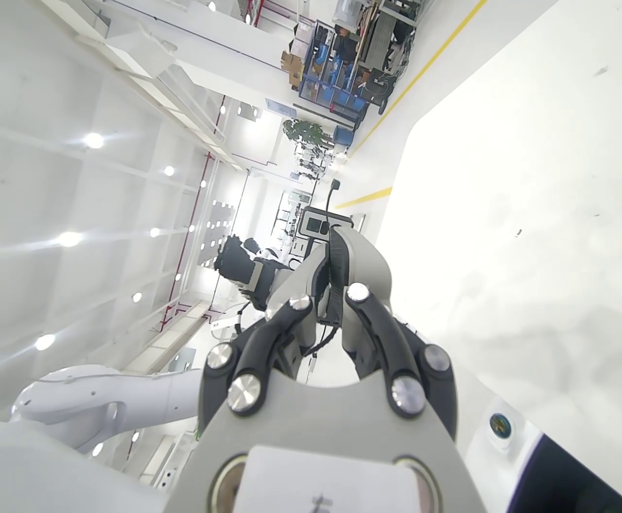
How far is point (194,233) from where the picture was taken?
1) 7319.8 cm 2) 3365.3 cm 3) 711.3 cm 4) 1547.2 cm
3)
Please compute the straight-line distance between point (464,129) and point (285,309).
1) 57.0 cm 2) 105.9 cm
1)
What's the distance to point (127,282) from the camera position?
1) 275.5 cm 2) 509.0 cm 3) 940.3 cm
2)
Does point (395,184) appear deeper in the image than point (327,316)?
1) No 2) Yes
2)
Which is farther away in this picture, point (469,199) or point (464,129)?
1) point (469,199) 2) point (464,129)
2)
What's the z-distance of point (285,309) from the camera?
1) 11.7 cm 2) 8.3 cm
2)
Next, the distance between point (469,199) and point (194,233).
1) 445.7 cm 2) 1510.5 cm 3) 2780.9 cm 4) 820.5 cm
4)
